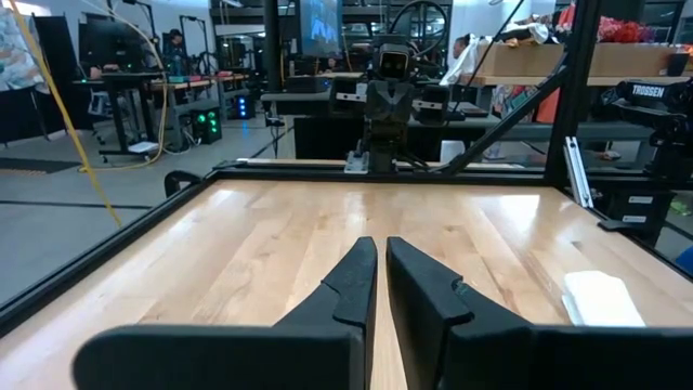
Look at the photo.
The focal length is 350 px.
Q1. Give the depth of the spot at column 639, row 284 relative to the camera.
A: 0.41 meters
B: 0.21 meters
A1. A: 0.41 meters

Q2. camera to the spot at column 22, row 197 distance pls
A: 0.84 meters
B: 1.60 meters
C: 3.03 meters
A2. C: 3.03 meters

Q3. How far is the spot at column 201, row 35 from me, looking through this camera?
A: 4.76 meters
B: 9.74 meters
C: 40.86 meters
D: 19.95 meters
A3. A: 4.76 meters

